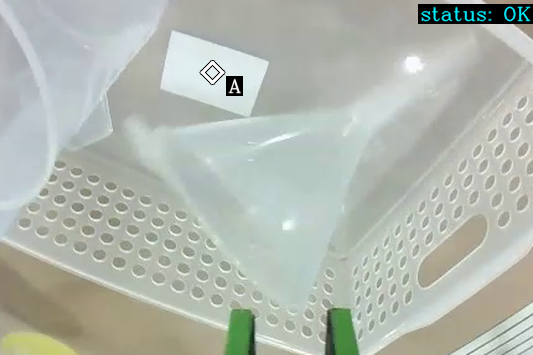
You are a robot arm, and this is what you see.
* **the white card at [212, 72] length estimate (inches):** 2.1
